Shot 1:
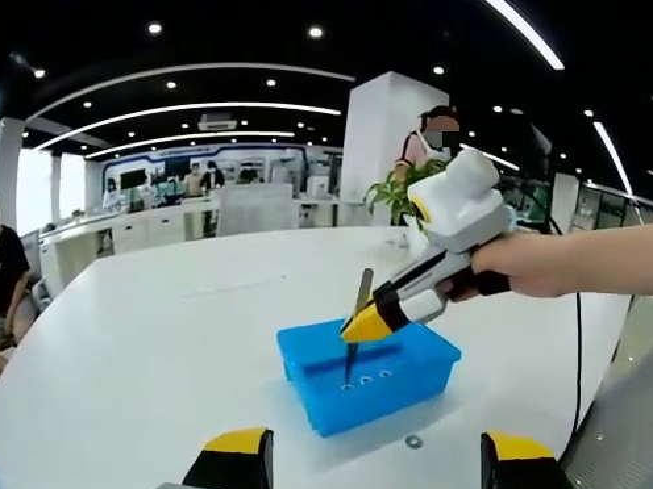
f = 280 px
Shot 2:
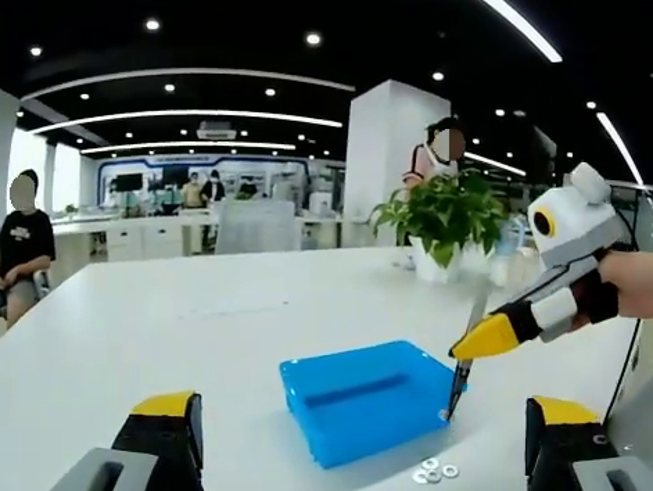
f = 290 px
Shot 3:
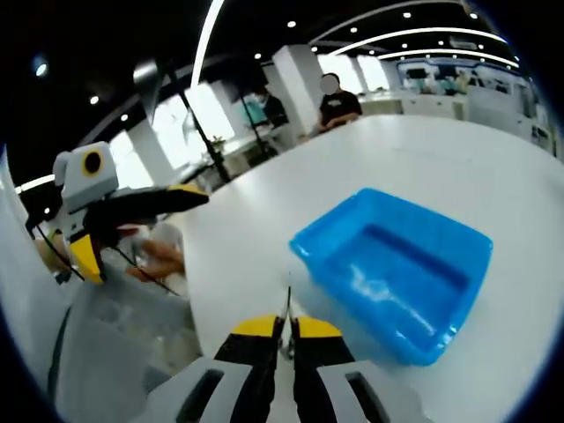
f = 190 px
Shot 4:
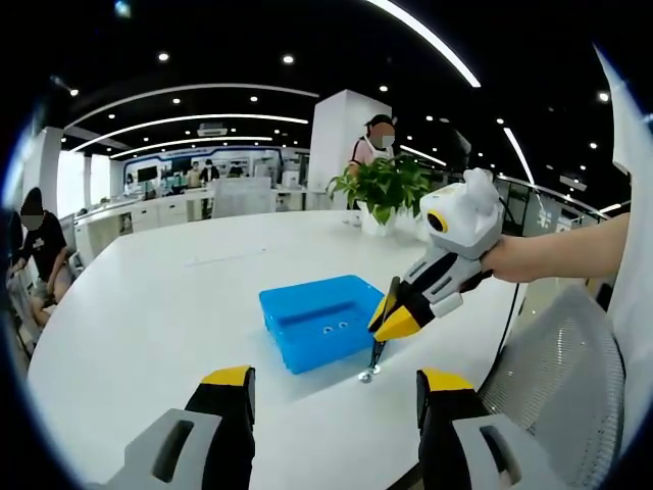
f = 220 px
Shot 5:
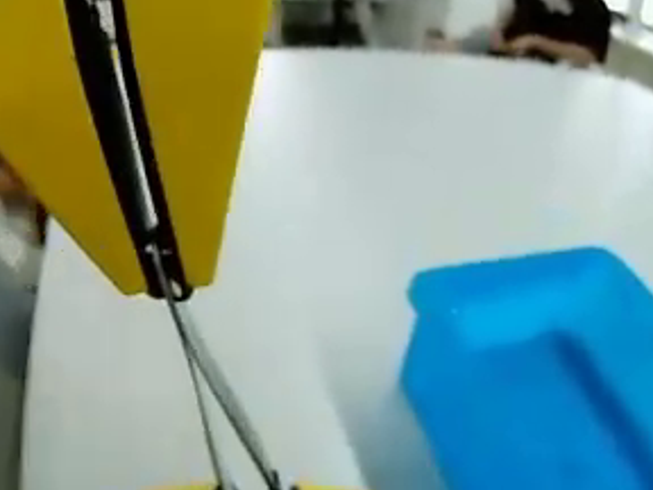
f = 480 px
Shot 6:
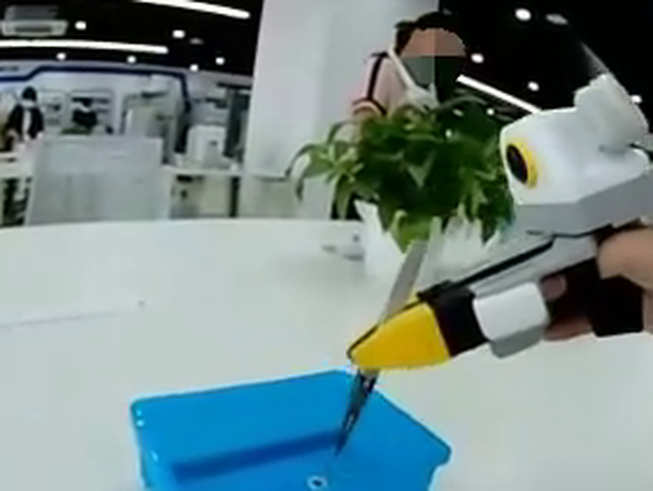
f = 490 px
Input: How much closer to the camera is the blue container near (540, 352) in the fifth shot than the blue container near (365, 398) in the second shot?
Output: 8.3 centimeters.
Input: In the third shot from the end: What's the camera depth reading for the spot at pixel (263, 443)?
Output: 14.2 centimeters.
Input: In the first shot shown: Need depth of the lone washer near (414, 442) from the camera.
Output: 19.4 centimeters.
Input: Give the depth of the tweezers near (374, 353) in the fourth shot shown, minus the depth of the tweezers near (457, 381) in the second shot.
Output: 4.5 centimeters.
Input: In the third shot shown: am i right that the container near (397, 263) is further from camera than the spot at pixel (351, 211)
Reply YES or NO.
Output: NO.
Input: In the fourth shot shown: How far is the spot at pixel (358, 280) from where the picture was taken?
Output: 36.5 centimeters.
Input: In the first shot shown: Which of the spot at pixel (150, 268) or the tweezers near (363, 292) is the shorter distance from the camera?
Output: The tweezers near (363, 292).
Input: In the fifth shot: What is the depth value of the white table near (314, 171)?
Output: 36.3 centimeters.
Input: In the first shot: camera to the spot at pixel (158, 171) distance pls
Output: 442.0 centimeters.
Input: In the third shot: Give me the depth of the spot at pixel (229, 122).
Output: 346.7 centimeters.
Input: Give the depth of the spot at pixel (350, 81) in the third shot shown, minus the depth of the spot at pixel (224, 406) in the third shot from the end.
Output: 378.0 centimeters.
